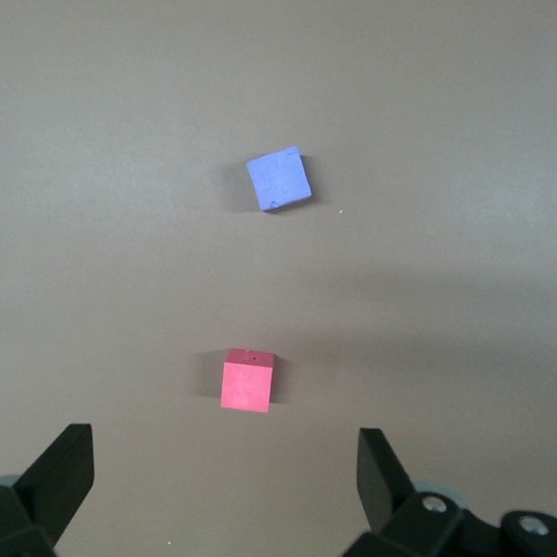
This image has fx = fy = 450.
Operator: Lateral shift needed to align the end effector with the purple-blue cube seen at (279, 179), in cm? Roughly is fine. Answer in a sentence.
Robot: In the left-right direction, the purple-blue cube seen at (279, 179) is displaced from the claw by 4 cm to the right.
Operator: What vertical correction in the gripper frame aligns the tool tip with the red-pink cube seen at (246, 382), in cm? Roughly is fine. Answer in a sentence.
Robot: The up/down offset of the red-pink cube seen at (246, 382) from the tool axis, in the gripper frame, is 9 cm down.
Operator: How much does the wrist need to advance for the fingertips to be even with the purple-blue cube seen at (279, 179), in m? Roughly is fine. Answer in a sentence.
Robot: For the fingertips to be even with the purple-blue cube seen at (279, 179), the arm must advance 0.37 m.
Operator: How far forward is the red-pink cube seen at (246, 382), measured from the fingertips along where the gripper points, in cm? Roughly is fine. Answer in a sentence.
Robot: Depth-wise, along the approach, the red-pink cube seen at (246, 382) lies in front of the fingers by 38 cm.
